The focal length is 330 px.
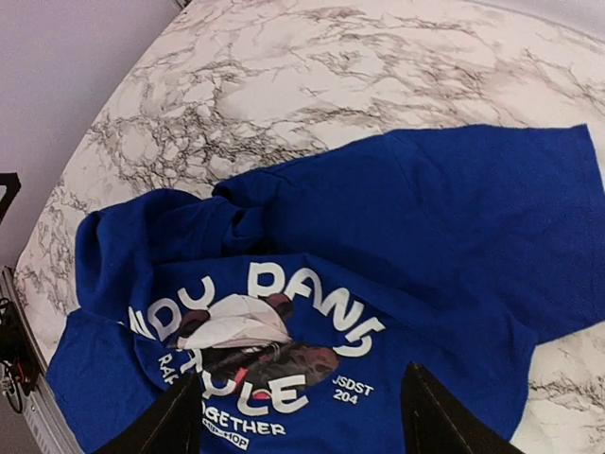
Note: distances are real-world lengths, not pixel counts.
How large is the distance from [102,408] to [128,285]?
0.221 metres

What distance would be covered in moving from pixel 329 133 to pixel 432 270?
162 millimetres

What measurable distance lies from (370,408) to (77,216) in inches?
18.80

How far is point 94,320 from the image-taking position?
0.327 meters

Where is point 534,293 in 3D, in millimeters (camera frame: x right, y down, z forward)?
(172, 49, 188)

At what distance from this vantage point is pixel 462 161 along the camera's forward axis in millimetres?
240

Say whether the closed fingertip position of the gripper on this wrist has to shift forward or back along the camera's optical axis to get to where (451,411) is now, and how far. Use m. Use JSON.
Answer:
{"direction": "back", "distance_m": 0.029}

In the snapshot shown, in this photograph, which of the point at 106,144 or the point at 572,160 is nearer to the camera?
the point at 572,160

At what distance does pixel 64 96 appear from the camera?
514mm

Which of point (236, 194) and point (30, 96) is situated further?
point (30, 96)

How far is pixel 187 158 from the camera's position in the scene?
1.214 ft

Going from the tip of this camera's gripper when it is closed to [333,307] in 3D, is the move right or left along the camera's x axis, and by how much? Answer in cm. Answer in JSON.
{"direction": "right", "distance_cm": 2.6}

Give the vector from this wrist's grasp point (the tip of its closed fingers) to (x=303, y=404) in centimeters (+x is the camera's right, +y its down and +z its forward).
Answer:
(0.6, 8.3, 12.7)

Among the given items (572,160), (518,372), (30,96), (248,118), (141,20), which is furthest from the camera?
(141,20)

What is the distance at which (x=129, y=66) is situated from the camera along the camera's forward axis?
0.612m

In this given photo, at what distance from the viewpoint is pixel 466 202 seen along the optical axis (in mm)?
229

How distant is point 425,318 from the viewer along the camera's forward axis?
187mm

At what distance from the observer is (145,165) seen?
1.312 ft

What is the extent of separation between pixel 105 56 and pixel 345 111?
1.873 ft

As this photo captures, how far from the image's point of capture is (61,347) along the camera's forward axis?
13.51 inches

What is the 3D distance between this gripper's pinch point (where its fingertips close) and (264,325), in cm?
11.4

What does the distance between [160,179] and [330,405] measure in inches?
12.38

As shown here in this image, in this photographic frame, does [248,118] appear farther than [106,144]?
No

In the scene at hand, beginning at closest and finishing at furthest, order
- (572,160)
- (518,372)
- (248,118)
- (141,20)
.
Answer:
(518,372) < (572,160) < (248,118) < (141,20)

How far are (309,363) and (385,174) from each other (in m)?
0.161

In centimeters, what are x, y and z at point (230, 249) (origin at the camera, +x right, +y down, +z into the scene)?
(-5.1, 1.9, 25.1)

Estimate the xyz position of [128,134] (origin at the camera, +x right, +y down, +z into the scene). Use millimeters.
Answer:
(-259, -140, 449)
